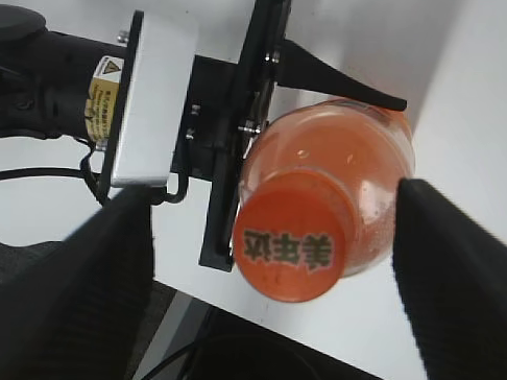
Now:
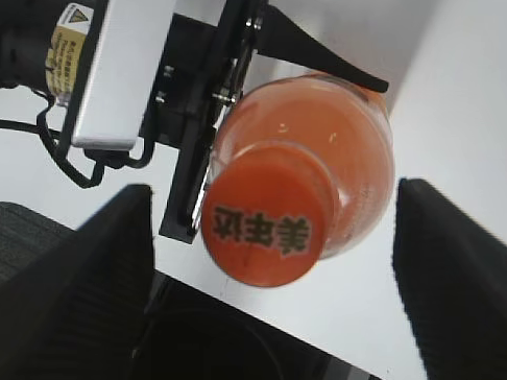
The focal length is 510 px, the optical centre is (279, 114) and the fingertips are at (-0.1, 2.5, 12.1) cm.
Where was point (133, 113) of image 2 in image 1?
[164, 151]
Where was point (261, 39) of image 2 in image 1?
[280, 71]
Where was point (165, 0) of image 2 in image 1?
[185, 47]
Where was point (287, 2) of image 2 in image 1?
[305, 35]
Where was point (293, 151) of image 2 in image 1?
[313, 175]
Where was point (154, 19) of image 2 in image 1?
[176, 65]
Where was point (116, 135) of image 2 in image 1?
[150, 173]
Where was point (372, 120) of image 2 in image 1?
[388, 139]
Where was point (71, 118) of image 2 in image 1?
[109, 161]
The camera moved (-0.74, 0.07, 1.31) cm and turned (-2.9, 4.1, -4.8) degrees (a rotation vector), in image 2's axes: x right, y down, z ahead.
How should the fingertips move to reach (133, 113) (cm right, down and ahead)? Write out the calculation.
In image 1: (164, 151)
Lens distortion: small
With the camera's turn undone = (164, 151) rotated by (2.9, -4.1, 4.8) degrees = (124, 114)
Disparity in x = 124 − 133 = -9 px, too small to triangulate
Depth by eye ≈ 18.3 cm
Right of the camera = (x − centre x) × depth ÷ focal length = (133 − 279) × 18.3 ÷ 510 = -5.2 cm
Down from the camera = (y − centre y) × depth ÷ focal length = (113 − 114) × 18.3 ÷ 510 = 0.0 cm
From the fingertips = (right, down, depth) − fingertips = (-5.2, 0.0, 18.3) − (-0.1, 2.5, 12.1) = (-5.1, -2.5, 6.2) cm
Between the fingers? no
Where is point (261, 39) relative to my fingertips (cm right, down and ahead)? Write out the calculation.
In image 1: (280, 71)
Lens distortion: small
With the camera's turn undone = (280, 71) rotated by (2.9, -4.1, 4.8) degrees = (248, 43)
Disparity in x = 248 − 261 = -13 px
Pixels from centre = 248 − 279 = -31 px
Depth = (focal length × move right − pixels from centre × move ahead) ÷ disparity = (510 × (-0.74) − (-31) × 1.31) ÷ (-13) = (-377.4 − (-40.61)) ÷ (-13) = -336.79 ÷ (-13) = 25.9 cm
Right of the camera = (x − centre x) × depth ÷ focal length = (261 − 279) × 25.9 ÷ 510 = -0.9 cm
Down from the camera = (y − centre y) × depth ÷ focal length = (39 − 114) × 25.9 ÷ 510 = -3.8 cm
From the fingertips = (right, down, depth) − fingertips = (-0.9, -3.8, 25.9) − (-0.1, 2.5, 12.1) = (-0.8, -6.3, 13.8) cm
Between the fingers? no
